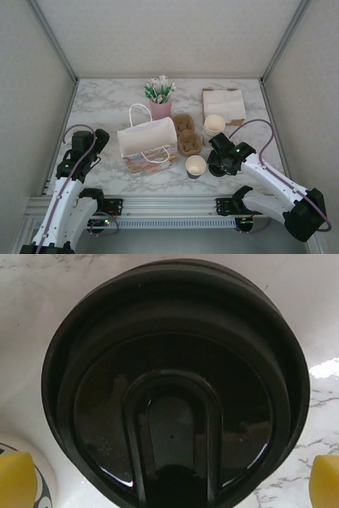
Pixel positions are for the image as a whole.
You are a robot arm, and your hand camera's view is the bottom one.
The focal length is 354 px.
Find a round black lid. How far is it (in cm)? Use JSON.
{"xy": [173, 386], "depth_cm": 10.0}
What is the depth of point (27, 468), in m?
0.091
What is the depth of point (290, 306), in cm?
15.7
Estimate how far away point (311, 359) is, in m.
0.160
